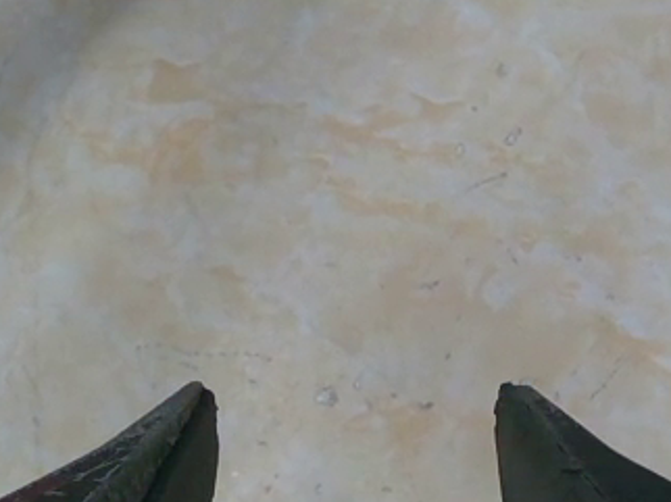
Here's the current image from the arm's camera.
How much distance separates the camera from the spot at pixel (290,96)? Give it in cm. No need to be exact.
42 cm.
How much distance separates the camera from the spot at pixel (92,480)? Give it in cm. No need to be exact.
10 cm.
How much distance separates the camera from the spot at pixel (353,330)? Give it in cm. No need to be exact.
36 cm.
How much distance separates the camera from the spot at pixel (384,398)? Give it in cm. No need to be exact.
34 cm.
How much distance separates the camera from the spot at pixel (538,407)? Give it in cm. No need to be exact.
13 cm.
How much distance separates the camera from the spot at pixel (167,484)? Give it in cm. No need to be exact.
11 cm.
